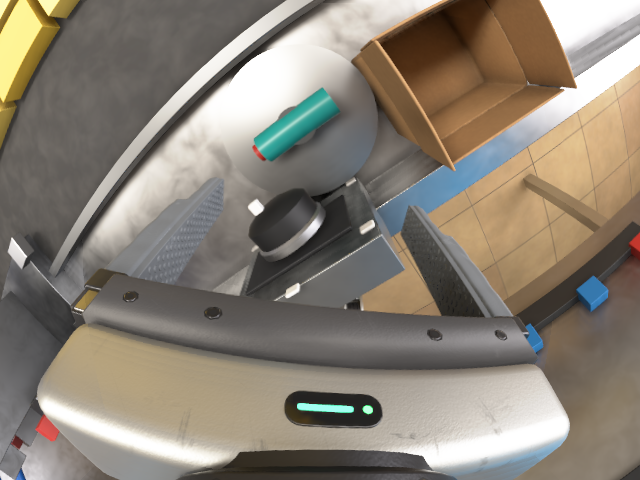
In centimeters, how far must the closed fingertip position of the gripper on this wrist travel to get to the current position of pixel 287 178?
23.1

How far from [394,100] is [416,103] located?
0.073m

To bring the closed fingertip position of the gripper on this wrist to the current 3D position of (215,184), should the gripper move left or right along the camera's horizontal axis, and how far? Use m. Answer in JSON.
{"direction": "left", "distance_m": 0.064}

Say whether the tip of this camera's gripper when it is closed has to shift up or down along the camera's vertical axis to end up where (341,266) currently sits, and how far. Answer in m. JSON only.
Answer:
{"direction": "down", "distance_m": 0.048}

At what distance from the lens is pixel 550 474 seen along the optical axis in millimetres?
308

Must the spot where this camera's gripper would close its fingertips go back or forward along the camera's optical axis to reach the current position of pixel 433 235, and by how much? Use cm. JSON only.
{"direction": "back", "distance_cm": 4.2}

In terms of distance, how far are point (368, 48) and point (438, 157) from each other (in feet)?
0.412

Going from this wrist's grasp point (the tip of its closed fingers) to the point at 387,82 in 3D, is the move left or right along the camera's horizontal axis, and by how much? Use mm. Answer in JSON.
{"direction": "right", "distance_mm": 69}

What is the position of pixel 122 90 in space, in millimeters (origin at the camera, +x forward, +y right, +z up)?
(376, -321, 243)

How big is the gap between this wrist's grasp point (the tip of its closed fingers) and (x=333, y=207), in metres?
0.172

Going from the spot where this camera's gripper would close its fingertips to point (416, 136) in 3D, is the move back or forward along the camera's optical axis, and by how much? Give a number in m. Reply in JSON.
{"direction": "forward", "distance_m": 0.105}

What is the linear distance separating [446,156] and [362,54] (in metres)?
0.137

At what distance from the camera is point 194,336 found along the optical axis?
63 millimetres

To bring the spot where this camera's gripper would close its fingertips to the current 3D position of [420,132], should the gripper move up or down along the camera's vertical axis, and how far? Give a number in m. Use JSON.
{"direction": "up", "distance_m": 0.086}

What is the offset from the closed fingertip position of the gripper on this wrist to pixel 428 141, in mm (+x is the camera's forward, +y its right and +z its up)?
(68, 110, 74)

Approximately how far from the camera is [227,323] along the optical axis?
6.9cm

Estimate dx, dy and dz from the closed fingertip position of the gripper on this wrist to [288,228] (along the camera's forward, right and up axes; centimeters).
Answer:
(12.5, -3.2, -1.0)

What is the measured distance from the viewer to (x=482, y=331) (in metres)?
0.078

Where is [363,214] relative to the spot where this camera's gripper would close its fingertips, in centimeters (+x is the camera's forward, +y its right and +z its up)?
(12.0, 5.0, 0.5)

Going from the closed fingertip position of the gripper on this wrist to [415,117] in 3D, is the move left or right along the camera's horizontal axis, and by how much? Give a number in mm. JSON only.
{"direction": "right", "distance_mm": 93}
